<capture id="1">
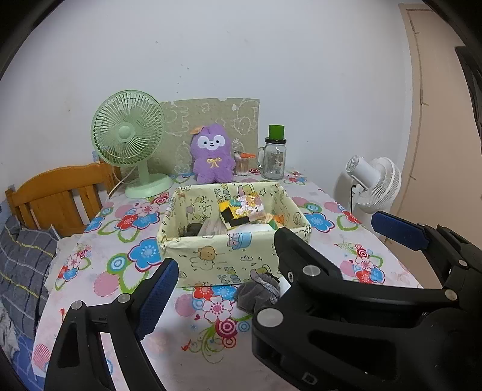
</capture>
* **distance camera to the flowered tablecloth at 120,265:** 27.4cm
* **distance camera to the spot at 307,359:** 3.5cm
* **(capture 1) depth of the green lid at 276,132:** 55.2cm
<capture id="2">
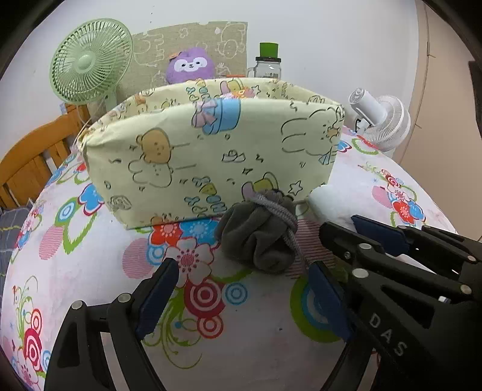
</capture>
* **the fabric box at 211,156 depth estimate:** 11.0cm
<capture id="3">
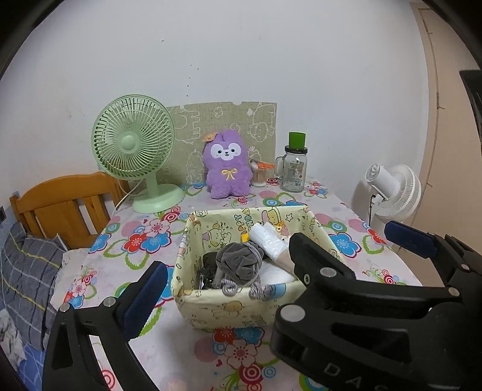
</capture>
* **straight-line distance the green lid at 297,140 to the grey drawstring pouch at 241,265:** 42.9cm
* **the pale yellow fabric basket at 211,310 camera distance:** 16.7cm
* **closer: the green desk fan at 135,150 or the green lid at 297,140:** the green desk fan
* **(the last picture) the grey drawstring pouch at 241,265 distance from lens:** 20.6cm
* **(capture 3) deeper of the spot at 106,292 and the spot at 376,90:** the spot at 376,90
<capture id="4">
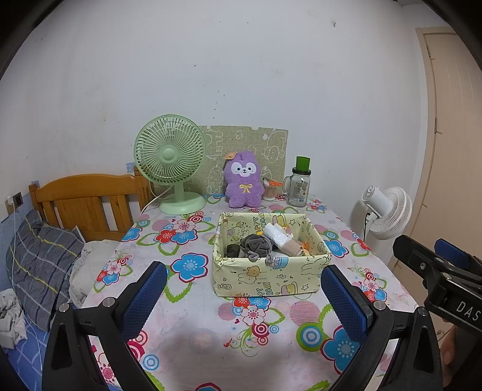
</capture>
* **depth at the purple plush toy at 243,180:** 64.1cm
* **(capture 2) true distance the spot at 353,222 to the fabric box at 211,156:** 11.5cm
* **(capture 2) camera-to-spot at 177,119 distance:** 8.7cm
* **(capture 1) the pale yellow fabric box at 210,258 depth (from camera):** 21.3cm
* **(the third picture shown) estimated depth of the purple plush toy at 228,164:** 51.9cm
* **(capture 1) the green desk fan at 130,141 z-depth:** 38.3cm
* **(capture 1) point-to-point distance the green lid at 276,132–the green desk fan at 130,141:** 43.5cm
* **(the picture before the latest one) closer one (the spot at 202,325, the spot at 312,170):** the spot at 202,325
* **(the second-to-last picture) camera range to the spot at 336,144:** 66.1cm
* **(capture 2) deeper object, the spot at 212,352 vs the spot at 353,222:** the spot at 353,222
